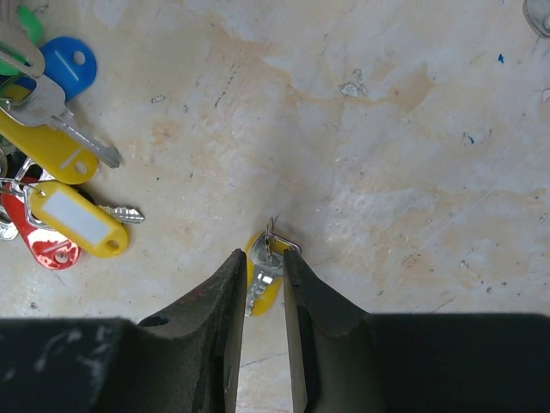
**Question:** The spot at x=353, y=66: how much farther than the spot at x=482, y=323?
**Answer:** Something like 11.0 centimetres.

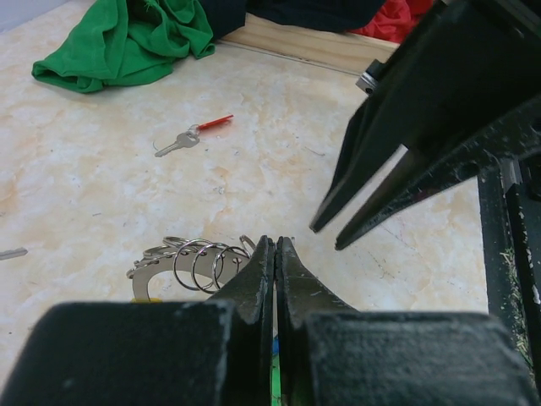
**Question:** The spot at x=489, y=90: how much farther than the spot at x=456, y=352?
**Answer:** Something like 9.0 centimetres.

